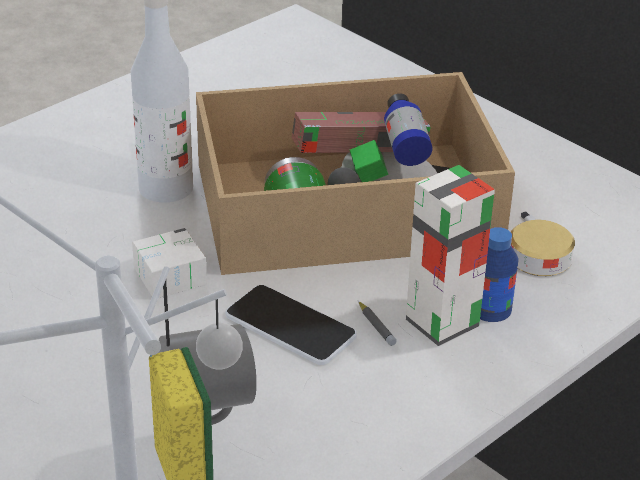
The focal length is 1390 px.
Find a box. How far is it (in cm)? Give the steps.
Pixel: (172, 255)
Opposite edges: (137, 271), (203, 254)
Size in pixels = sqrt((203 - 137)^2 + (271 - 254)^2) = 68 px
True size ≈ 8.9 cm
Depth = focal length * true size / size in pixels = 1390 * 8.9 / 68 = 181.9 cm
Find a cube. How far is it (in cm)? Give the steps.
Pixel: (368, 162)
Opposite edges: (355, 167), (382, 156)
Size in pixels = sqrt((382 - 355)^2 + (167 - 156)^2) = 29 px
True size ≈ 3.9 cm
Depth = focal length * true size / size in pixels = 1390 * 3.9 / 29 = 186.9 cm
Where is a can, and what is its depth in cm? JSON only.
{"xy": [542, 247], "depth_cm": 178.8}
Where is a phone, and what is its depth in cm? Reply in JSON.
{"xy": [291, 324], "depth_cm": 169.6}
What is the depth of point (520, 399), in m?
1.608
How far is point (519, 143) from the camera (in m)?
2.053
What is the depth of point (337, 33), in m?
2.318
